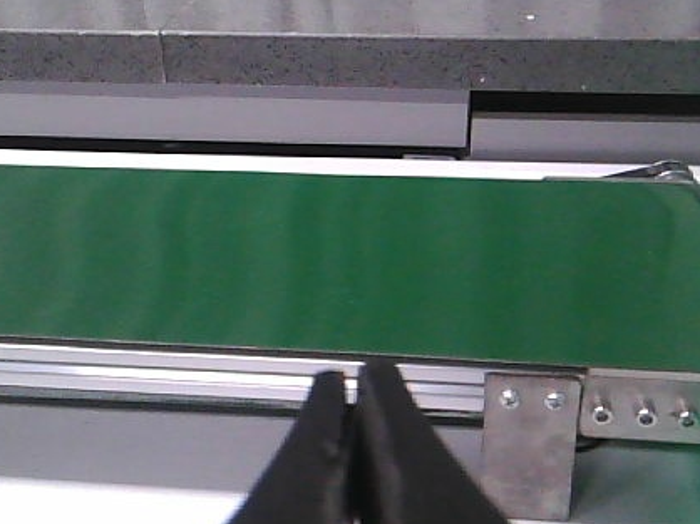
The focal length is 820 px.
[request] Report the depth value at the spot at (247, 452). Give it in mm.
[reply] 357 mm
[request] Report the depth value at the spot at (674, 37). Give it in mm.
[reply] 523 mm
[request] Report the depth value at the metal bracket at (530, 434). Give it in mm.
[reply] 296 mm
[request] Report the depth value at the spot at (419, 109). Give it in mm.
[reply] 578 mm
[request] Report the depth value at the spot at (156, 46). Give it in mm.
[reply] 570 mm
